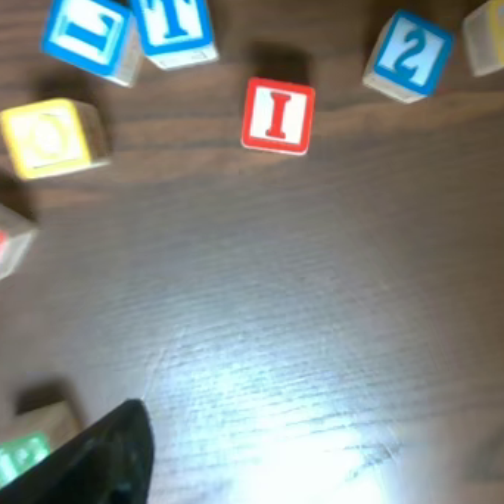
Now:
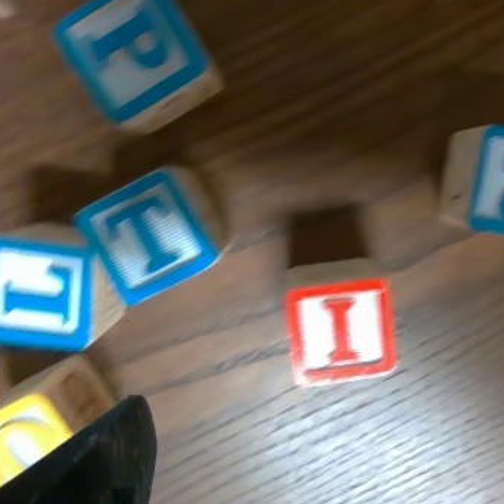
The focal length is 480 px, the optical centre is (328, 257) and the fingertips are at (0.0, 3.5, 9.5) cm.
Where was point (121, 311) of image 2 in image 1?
[137, 64]
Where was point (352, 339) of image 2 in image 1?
[283, 124]
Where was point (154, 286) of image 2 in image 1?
[166, 48]
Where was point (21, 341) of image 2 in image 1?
[67, 58]
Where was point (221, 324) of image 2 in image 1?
[198, 113]
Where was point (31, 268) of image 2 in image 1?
[88, 11]
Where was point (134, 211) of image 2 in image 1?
out of view
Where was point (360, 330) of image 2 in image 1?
[290, 119]
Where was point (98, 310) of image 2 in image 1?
[125, 55]
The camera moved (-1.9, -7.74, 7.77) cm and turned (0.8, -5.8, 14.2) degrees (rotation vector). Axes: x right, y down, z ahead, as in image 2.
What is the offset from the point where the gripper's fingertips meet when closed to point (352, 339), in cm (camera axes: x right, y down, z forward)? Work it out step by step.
In image 1: (283, 124)
Lens distortion: small
Without the rotation = (283, 124) rotated by (-0.8, 5.8, -14.2) degrees = (301, 141)
Disparity in y = 141 - 339 = -198 px
Pixels from centre = 141 - 257 = -116 px
Depth = (focal length * move down - pixels from centre * move ahead) / disparity = (480 * (-7.74) - (-116) * 7.77) / (-198) = (-3715.2 - (-901.32)) / (-198) = -2813.88 / (-198) = 14.2 cm
Right of the camera = (x - centre x) * depth / focal length = (352 - 328) * 14.2 / 480 = 0.7 cm
Down from the camera = (y - centre y) * depth / focal length = (339 - 257) * 14.2 / 480 = 2.4 cm
Offset = (right, down, depth) - fingertips = (0.7, 2.4, 14.2) - (0.0, 3.5, 9.5) = (0.7, -1.1, 4.7) cm
If I closed now, would that point be between the fingertips? no
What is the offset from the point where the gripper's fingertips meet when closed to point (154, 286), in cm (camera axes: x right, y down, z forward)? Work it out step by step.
In image 1: (166, 48)
Lens distortion: small
Without the rotation = (166, 48) rotated by (-0.8, 5.8, -14.2) degrees = (176, 101)
Disparity in y = 101 - 286 = -185 px
Pixels from centre = 101 - 257 = -156 px
Depth = (focal length * move down - pixels from centre * move ahead) / disparity = (480 * (-7.74) - (-156) * 7.77) / (-185) = (-3715.2 - (-1212.12)) / (-185) = -2503.08 / (-185) = 13.5 cm
Right of the camera = (x - centre x) * depth / focal length = (154 - 328) * 13.5 / 480 = -4.9 cm
Down from the camera = (y - centre y) * depth / focal length = (286 - 257) * 13.5 / 480 = 0.8 cm
Offset = (right, down, depth) - fingertips = (-4.9, 0.8, 13.5) - (0.0, 3.5, 9.5) = (-4.9, -2.7, 4.0) cm
If I closed now, would that point be between the fingertips? no
